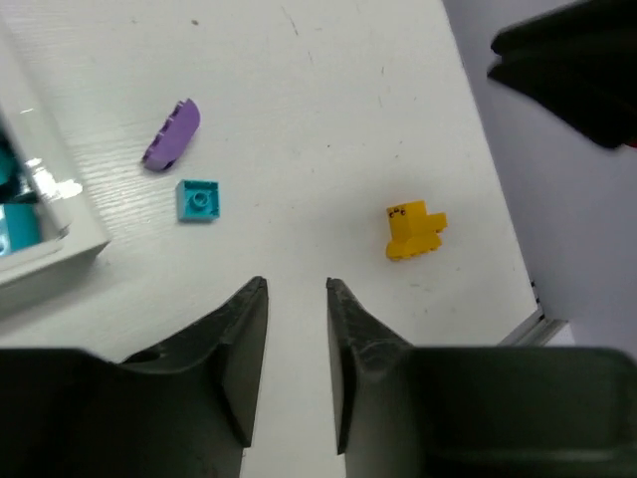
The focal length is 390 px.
With a reach of 0.52 meters from the fingertips, would the gripper be unable to touch the small teal square plastic brick at pixel [197, 196] without moving the arm?
[a] Yes
[b] No
[b]
Can you tell me whether moving the gripper 0.1 meters forward would leave its fingertips short of the purple lego at pixel [169, 144]?
[a] Yes
[b] No
[a]
What horizontal direction in the frame should the purple lego at pixel [169, 144] be shifted so that it lines up with the gripper?
[a] left
[b] right
[b]
